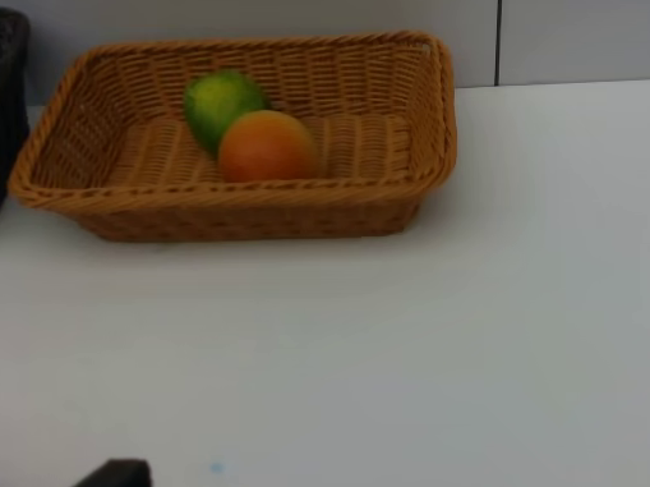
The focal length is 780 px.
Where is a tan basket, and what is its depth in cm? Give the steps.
Position in the image: (250, 219)
Opposite edges: (24, 149), (456, 130)
Size in the image = √((456 − 24)² + (149 − 130)²) = 432 px
Real size ≈ 29.4 cm
Distance = focal length × real size ÷ size in the image = 780 × 29.4 ÷ 432 = 53.1 cm
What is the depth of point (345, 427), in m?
0.444
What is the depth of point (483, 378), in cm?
46.3
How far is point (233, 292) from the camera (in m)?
0.520
